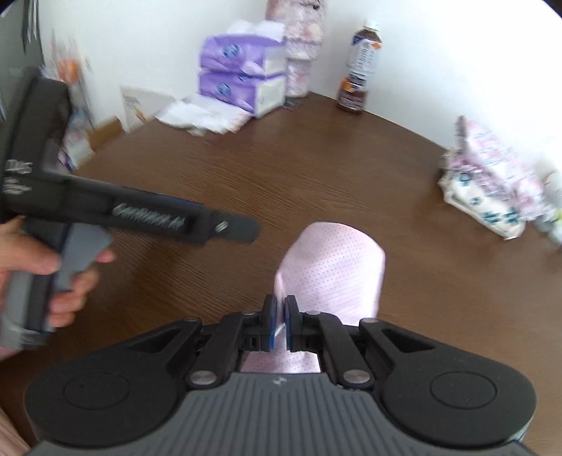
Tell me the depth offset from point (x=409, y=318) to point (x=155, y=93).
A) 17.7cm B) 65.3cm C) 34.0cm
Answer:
B
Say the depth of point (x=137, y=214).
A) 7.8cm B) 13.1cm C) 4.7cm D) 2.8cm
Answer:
B
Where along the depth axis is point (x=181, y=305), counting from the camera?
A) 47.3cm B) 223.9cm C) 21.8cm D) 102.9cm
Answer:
C
